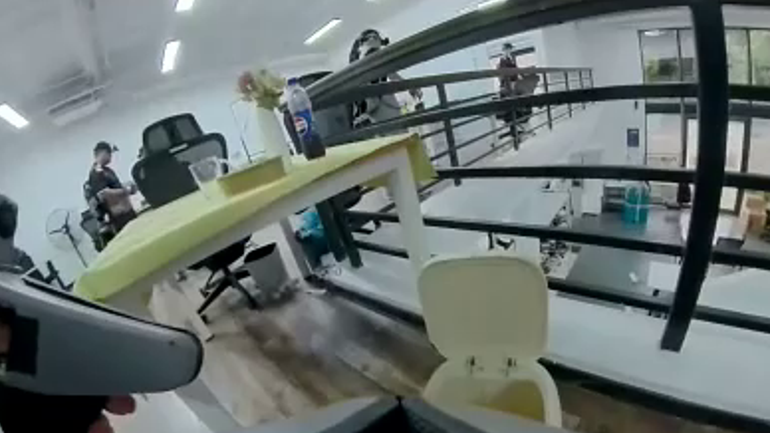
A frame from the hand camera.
**Question:** I'm curious how wide the upright lid at x=483, y=312 is. Report lengths in metres.
**Answer:** Around 0.178 meters.

**Question:** What's the range from the camera to the upright lid at x=483, y=312, in metres?
**Answer:** Around 0.432 meters.

